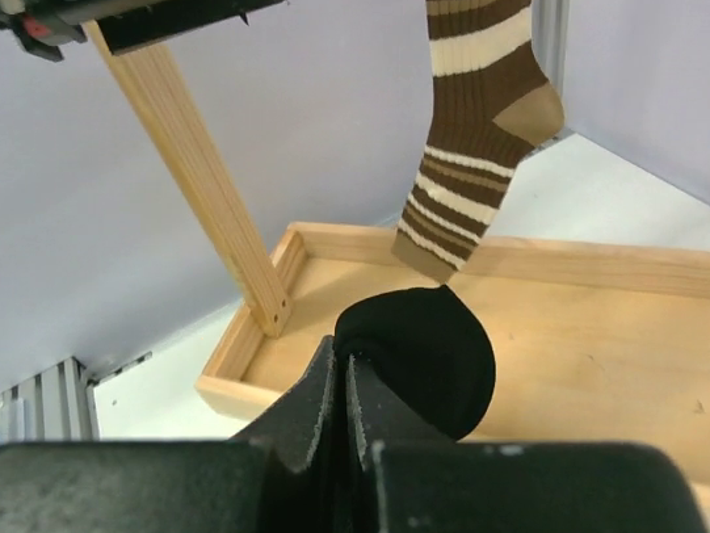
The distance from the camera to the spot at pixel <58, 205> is 52.1 centimetres.
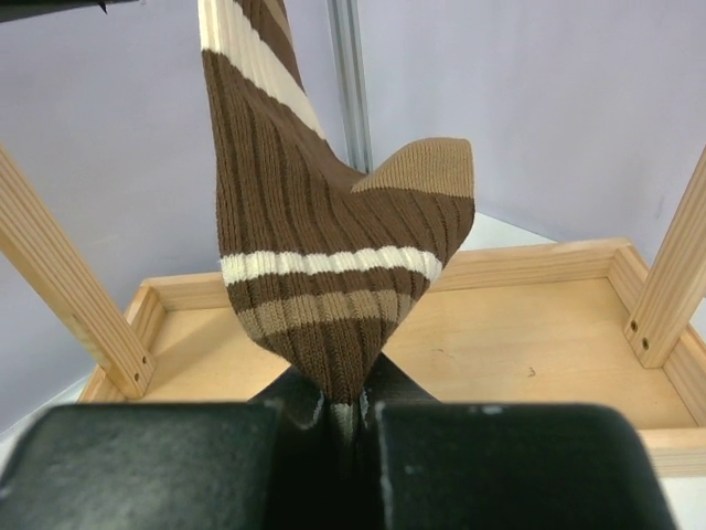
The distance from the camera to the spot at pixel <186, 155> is 54.1 centimetres.
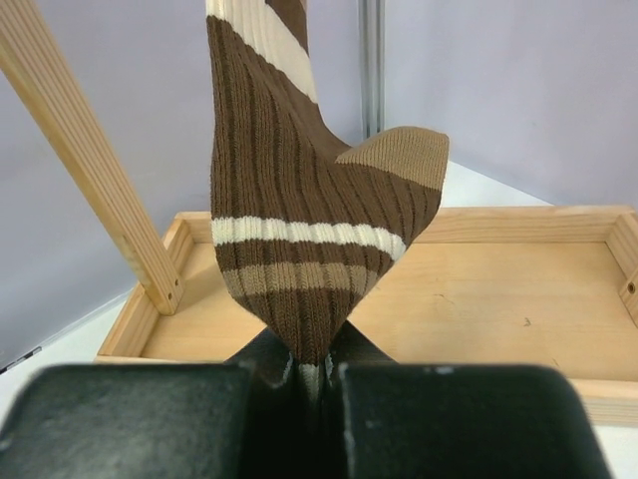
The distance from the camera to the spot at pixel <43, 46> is 28.6 centimetres.
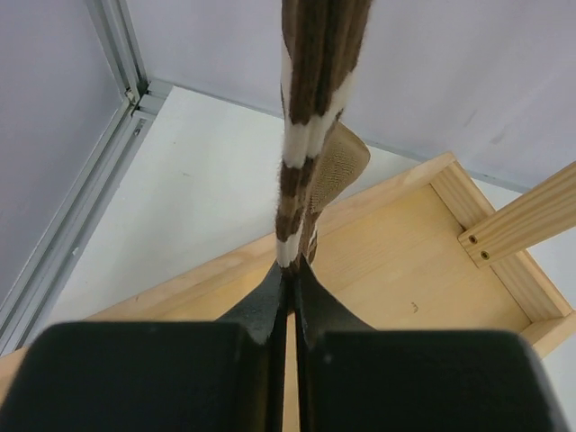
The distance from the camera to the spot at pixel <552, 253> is 46.3 centimetres.
